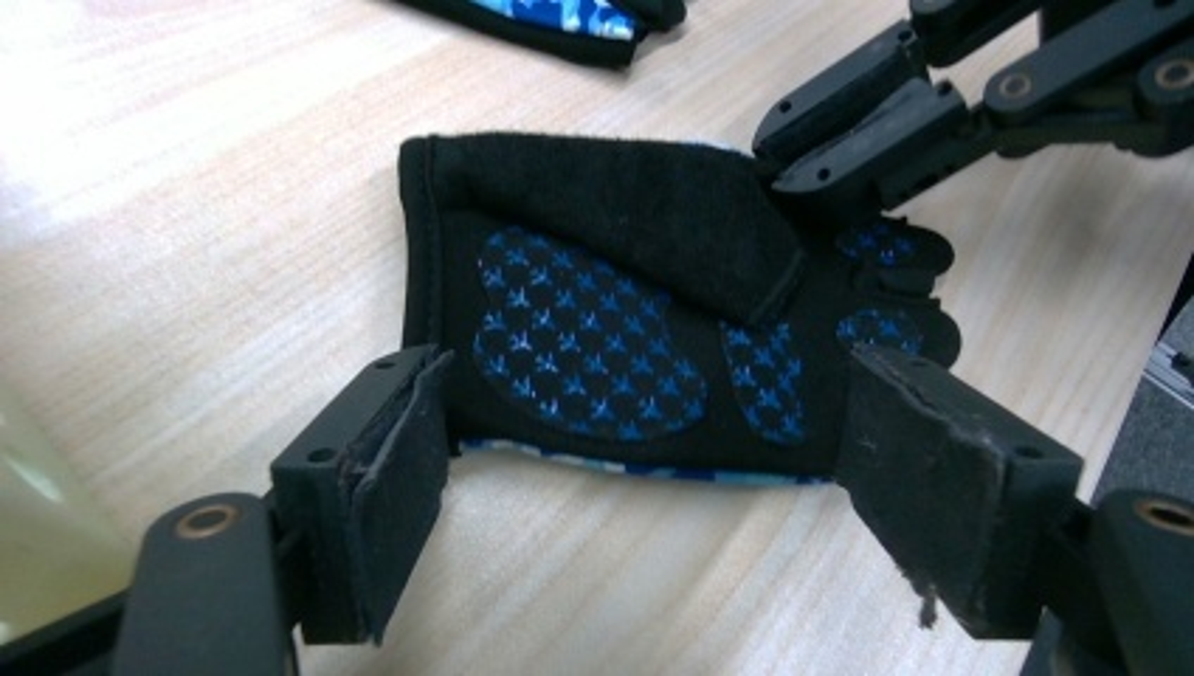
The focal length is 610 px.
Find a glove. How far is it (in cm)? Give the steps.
Location: (651, 316)
Endpoints: (410, 295), (953, 322)
Size in pixels = sqrt((953 - 410)^2 + (322 - 295)^2) = 544 px
Actual size: about 11.6 cm
Distance from the camera = focal length * actual size / size in pixels = 610 * 11.6 / 544 = 13.0 cm
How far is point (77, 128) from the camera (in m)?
0.131
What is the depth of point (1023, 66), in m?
0.112
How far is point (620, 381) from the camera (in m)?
0.114
